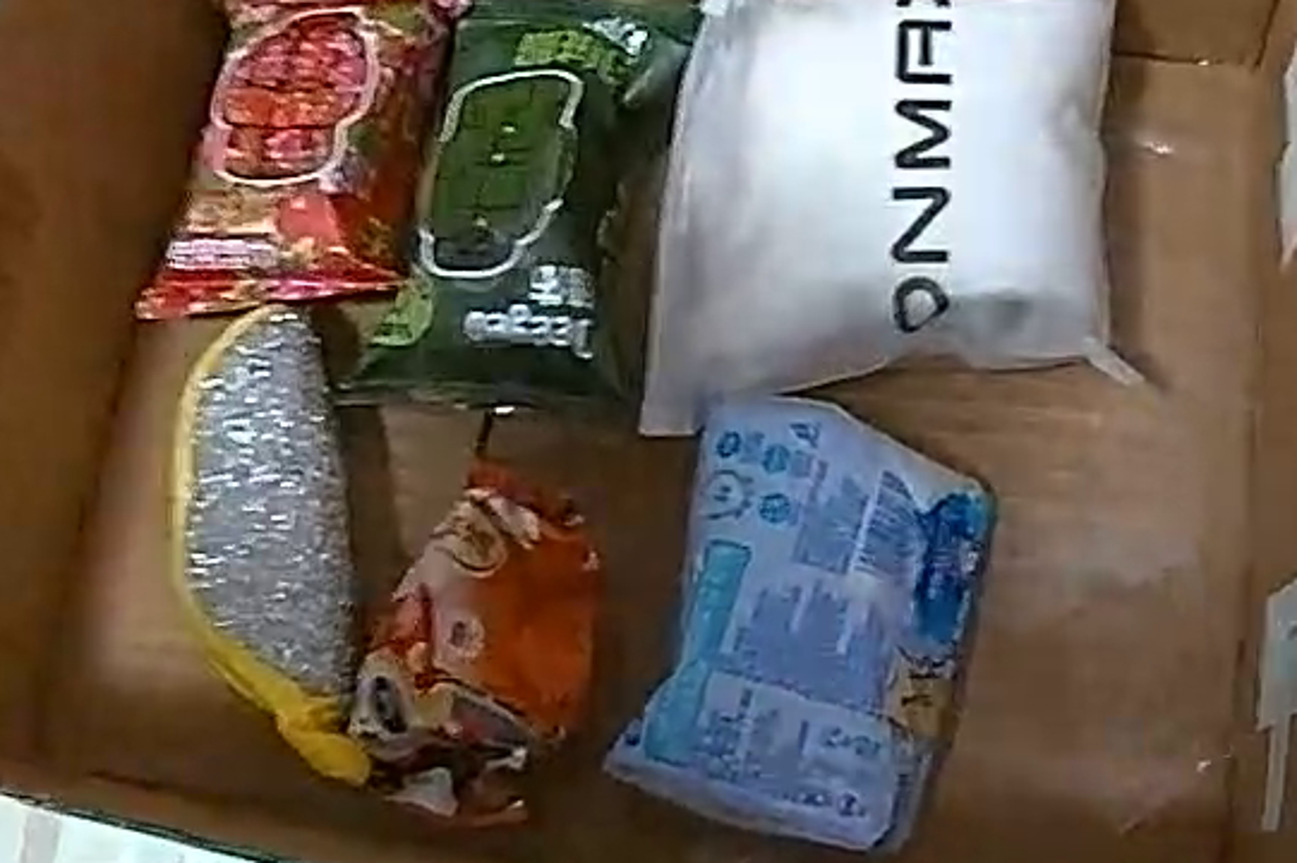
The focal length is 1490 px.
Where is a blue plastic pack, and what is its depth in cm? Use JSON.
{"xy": [830, 574], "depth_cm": 31.7}
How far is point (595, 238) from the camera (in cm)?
36.1
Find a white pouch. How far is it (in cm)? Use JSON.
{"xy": [885, 161], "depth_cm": 32.4}
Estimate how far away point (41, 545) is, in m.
0.369
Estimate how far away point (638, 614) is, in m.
0.359
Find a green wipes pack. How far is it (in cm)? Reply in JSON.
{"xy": [552, 97], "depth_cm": 36.2}
